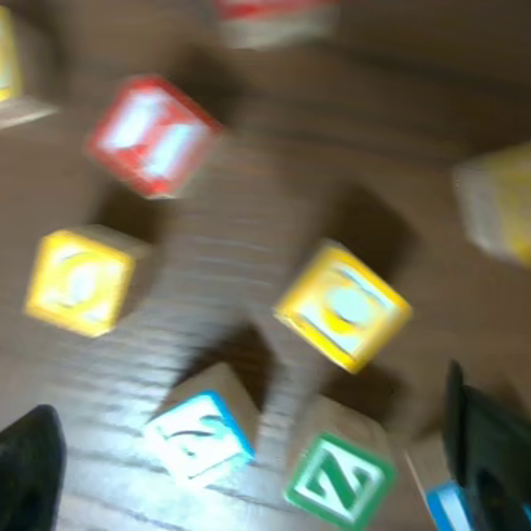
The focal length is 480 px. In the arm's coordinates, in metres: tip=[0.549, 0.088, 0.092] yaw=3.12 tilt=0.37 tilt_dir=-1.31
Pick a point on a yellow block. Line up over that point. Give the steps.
Yellow block: at (84, 267)
Going straight down, the gripper lands at: (269, 334)
Gap right in the image ≈ -0.061 m
Gap up in the image ≈ 0.028 m
Image right, in the arm's axes = (cos(yaw), sin(yaw)) = (cos(3.12), sin(3.12)) = (-1.000, 0.022)
Image up, in the arm's axes = (-sin(yaw), cos(yaw)) = (-0.022, -1.000)
Move = gap right * image right + gap up * image up = -0.061 * (-1.000, 0.022) + 0.028 * (-0.022, -1.000) = (0.060, -0.029) m
Goal = tip + move = (0.549, 0.088) + (0.060, -0.029) = (0.609, 0.059) m
Distance to move = sqrt(0.060^2 + (-0.029)^2) = 0.067 m
Lined up to begin with (within 0.02 m)? 0.067 >= 0.02, so no
